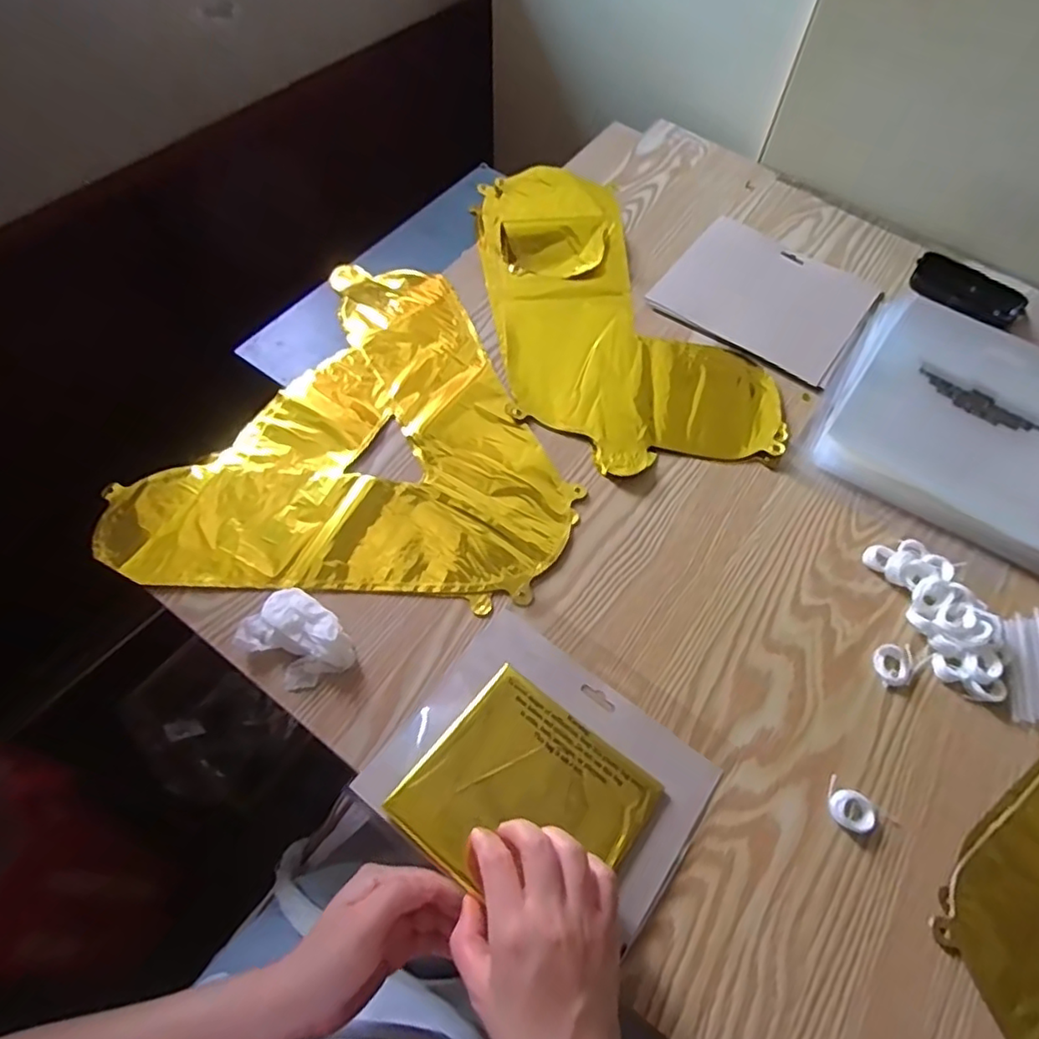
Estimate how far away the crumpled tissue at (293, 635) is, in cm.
45.2
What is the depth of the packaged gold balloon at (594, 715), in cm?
42.7
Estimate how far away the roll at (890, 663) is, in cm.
46.9
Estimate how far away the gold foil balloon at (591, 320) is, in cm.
63.7
